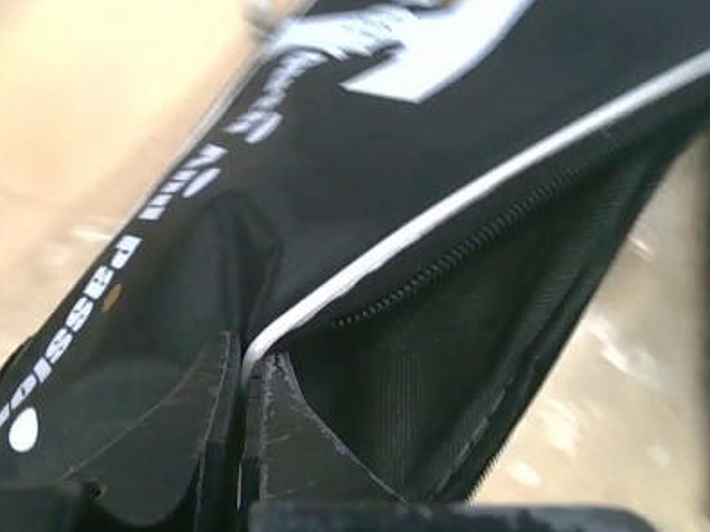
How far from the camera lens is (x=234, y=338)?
0.439 ft

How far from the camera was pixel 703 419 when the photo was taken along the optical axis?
0.382 metres

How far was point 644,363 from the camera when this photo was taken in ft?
1.247

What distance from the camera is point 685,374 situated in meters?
0.382

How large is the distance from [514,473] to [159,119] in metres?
0.261

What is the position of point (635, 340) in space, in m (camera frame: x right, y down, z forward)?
(0.145, 0.038, 0.380)

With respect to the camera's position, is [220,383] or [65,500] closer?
[65,500]

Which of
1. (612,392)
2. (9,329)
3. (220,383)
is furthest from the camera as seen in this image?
(612,392)

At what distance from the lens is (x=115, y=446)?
8.5 cm

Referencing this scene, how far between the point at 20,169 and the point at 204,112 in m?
0.102

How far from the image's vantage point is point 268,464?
81 mm

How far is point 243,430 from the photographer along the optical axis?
3.74 inches

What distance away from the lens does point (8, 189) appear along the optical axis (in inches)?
13.91

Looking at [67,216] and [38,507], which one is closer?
[38,507]

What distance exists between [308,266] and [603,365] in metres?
0.285

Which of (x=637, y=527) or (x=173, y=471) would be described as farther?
(x=173, y=471)

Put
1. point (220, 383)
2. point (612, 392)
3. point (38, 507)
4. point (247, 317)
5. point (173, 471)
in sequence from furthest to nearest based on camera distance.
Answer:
point (612, 392), point (247, 317), point (220, 383), point (173, 471), point (38, 507)

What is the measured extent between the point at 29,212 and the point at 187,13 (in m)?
0.136

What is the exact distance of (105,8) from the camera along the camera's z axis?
1.181ft

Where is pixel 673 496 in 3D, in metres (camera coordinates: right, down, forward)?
(0.162, 0.118, 0.380)

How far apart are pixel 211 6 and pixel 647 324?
11.23 inches

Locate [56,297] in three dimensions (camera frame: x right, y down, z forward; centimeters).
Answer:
(-15.6, 1.7, 35.4)

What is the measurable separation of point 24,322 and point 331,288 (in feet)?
0.922
